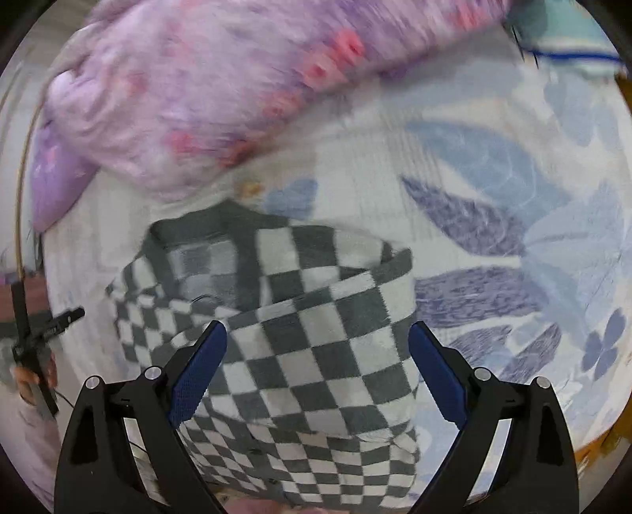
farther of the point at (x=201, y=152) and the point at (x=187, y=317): point at (x=187, y=317)
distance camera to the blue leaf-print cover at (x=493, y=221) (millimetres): 220
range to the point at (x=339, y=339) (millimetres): 266
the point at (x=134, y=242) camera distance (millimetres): 357
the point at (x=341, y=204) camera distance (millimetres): 263
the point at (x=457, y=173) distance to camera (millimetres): 227
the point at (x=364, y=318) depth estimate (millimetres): 255
